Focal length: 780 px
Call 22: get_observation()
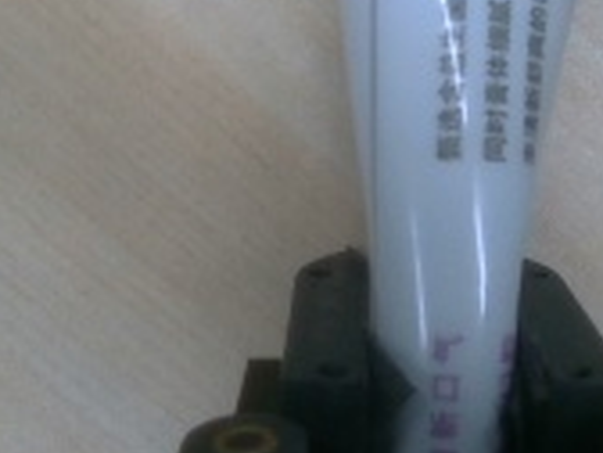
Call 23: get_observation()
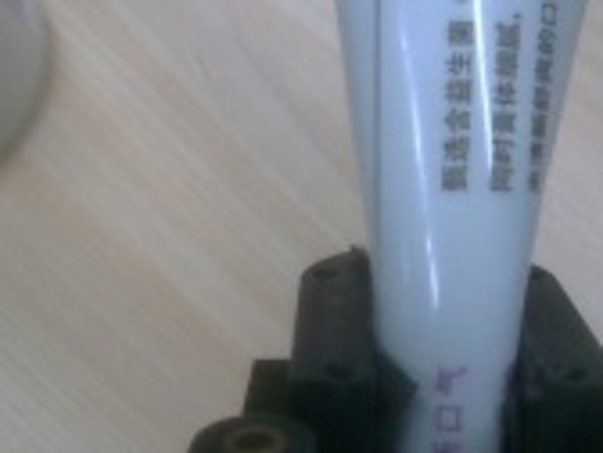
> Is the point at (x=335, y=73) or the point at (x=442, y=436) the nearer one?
The point at (x=442, y=436).
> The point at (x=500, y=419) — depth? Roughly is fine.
8 cm.
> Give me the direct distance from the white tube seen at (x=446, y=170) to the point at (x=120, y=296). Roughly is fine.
14 cm.
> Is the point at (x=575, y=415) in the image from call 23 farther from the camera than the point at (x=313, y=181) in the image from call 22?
No.
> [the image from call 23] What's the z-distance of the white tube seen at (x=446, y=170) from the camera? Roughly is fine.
8 cm.
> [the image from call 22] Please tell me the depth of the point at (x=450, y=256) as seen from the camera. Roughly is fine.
8 cm.
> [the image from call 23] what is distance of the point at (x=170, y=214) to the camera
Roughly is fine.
20 cm.
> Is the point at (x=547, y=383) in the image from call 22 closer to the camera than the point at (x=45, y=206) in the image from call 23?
Yes.
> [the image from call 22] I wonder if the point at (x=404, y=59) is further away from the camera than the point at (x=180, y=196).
No.
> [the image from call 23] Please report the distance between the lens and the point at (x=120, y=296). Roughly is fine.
20 cm.
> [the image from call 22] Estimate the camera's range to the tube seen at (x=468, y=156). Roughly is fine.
8 cm.
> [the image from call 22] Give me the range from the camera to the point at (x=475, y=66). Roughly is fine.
7 cm.
